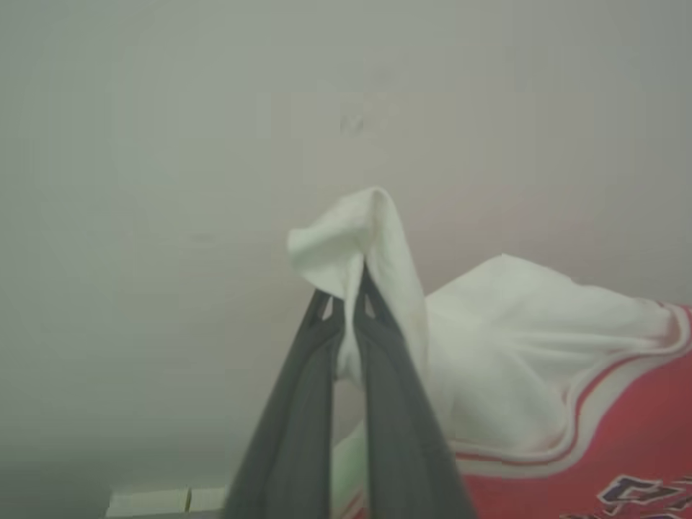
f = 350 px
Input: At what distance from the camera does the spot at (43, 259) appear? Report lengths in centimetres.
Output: 29.8 centimetres
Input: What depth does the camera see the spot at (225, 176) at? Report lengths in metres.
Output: 0.274 metres
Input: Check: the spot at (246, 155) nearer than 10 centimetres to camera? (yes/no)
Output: no
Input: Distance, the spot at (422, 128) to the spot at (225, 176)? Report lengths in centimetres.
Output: 15.4 centimetres
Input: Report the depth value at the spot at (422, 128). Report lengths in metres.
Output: 0.261 metres
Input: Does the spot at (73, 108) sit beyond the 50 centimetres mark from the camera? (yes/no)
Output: no
